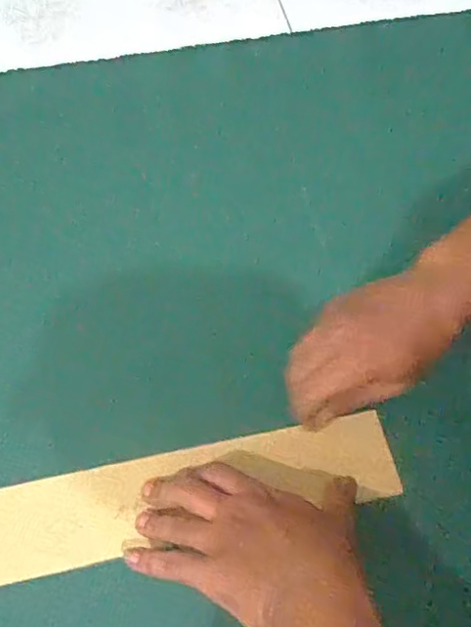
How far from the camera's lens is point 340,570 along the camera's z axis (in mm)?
312

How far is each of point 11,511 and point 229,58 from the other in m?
0.517

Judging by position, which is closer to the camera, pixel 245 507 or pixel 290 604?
pixel 290 604

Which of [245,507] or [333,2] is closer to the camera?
[245,507]

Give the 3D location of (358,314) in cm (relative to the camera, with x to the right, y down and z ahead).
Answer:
(8.5, 0.0, 39.1)

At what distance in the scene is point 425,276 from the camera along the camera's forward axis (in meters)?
0.389

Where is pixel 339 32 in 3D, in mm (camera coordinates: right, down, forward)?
(120, -325, 616)

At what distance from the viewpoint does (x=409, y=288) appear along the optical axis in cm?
39.0

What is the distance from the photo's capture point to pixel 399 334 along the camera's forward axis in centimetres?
37.9

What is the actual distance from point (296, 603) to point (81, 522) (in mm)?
188

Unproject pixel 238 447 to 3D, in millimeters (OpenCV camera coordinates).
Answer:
(2, 106, 444)

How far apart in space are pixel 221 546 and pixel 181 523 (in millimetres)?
45

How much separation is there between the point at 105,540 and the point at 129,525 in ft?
0.066

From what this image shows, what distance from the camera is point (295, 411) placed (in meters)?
0.394

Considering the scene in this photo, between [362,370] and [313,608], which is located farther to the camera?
[362,370]

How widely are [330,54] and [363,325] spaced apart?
39.3 cm

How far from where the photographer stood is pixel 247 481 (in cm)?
38.6

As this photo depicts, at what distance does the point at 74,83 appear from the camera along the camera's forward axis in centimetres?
58.8

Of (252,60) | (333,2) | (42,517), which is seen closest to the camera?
(42,517)

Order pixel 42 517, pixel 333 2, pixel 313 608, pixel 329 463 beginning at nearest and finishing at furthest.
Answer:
pixel 313 608 → pixel 42 517 → pixel 329 463 → pixel 333 2

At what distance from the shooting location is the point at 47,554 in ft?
1.305

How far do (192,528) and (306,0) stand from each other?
2.098 ft

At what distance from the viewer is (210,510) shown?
1.227 ft
